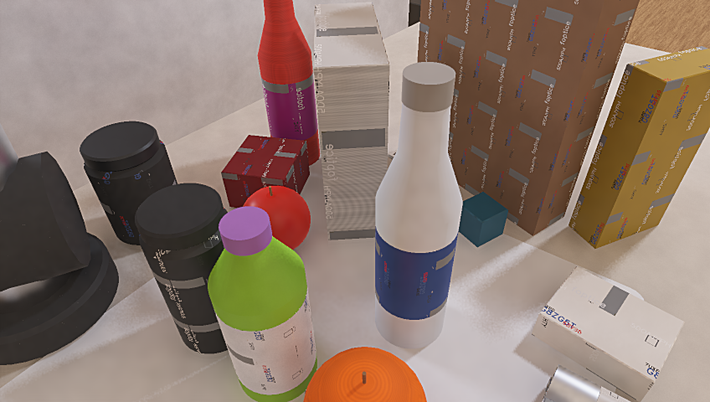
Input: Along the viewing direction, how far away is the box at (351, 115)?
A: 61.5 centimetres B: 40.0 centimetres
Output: B
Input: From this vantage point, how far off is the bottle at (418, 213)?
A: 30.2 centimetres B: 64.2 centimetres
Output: A
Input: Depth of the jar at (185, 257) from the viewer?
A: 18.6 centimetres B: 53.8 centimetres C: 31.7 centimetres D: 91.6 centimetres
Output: C
